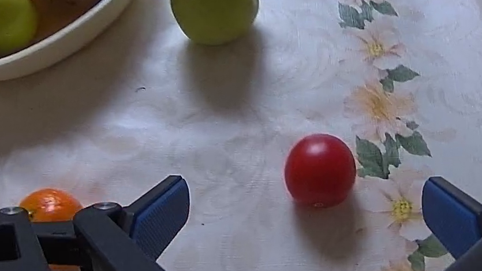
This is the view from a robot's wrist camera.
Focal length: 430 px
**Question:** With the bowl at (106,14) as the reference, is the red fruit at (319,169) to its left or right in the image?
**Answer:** Right.

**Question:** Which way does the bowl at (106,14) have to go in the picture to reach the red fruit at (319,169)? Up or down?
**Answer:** Down.

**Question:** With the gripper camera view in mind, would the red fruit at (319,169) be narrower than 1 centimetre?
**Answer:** No.

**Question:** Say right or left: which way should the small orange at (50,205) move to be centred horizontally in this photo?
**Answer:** Right.

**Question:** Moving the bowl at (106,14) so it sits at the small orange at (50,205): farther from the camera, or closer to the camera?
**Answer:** Closer.

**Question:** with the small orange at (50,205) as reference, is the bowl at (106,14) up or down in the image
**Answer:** Up.

